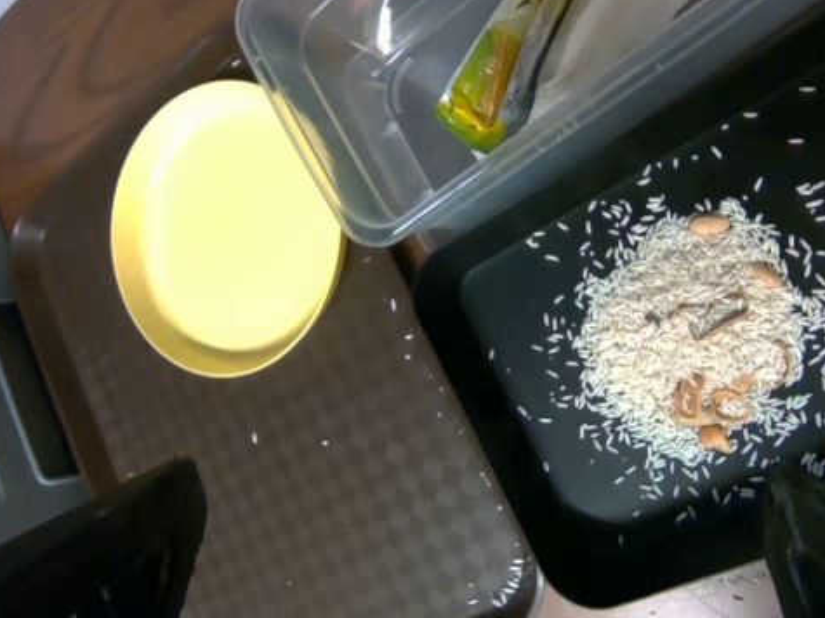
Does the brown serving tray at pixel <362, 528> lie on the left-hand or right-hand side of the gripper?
Going by the photo, left.
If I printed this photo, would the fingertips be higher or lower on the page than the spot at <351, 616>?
In the photo, the fingertips appear higher than the spot at <351, 616>.
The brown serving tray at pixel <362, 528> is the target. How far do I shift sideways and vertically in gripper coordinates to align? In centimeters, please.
You'd move 6.9 cm left and 19.6 cm down.
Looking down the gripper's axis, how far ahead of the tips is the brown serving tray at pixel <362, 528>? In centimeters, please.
Roughly 18.2 cm.
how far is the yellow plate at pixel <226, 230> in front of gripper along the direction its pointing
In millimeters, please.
285 mm ahead.
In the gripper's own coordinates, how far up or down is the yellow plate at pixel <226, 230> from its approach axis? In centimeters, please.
It's 3.9 cm down in the gripper's frame.
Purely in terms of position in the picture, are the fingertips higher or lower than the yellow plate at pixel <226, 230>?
The fingertips are lower in the picture.
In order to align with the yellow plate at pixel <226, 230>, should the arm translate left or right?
Left, judging by the image.
